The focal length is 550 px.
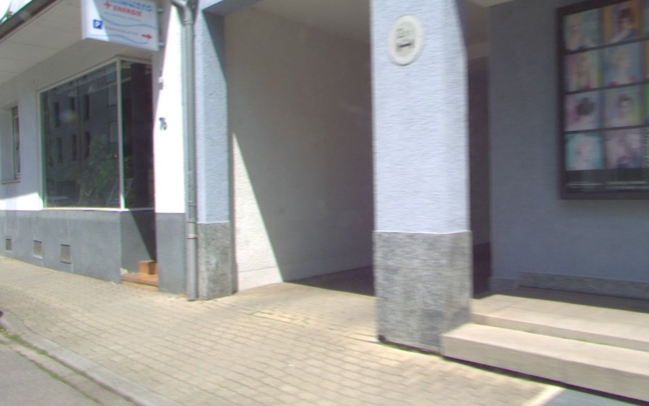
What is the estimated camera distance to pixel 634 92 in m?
4.66

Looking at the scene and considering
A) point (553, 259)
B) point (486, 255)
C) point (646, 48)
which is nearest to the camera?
point (646, 48)

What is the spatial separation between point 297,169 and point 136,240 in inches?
111

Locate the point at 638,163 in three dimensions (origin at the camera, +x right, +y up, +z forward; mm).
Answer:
(2890, 351, 4675)

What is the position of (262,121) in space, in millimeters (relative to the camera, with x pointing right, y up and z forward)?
(-894, 1162, 8258)

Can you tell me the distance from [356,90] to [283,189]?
2447 mm

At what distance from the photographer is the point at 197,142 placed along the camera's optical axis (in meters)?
7.48

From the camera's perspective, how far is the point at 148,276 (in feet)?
28.3

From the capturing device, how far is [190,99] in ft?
24.6

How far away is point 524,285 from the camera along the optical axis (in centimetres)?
566

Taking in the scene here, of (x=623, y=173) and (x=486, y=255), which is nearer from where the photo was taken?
(x=623, y=173)

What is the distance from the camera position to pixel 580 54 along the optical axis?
5071mm

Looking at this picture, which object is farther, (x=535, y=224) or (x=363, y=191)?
(x=363, y=191)

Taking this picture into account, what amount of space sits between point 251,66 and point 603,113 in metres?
5.02

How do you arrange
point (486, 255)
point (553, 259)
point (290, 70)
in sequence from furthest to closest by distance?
point (486, 255), point (290, 70), point (553, 259)

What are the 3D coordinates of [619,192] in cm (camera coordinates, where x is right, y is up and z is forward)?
(275, 9, 477)

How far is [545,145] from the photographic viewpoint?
5500 mm

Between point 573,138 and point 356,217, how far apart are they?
5107 mm

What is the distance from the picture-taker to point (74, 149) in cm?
1167

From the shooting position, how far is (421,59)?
15.0 ft

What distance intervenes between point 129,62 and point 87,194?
3.15 meters

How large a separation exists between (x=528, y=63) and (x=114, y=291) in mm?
6378

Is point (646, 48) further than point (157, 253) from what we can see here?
No
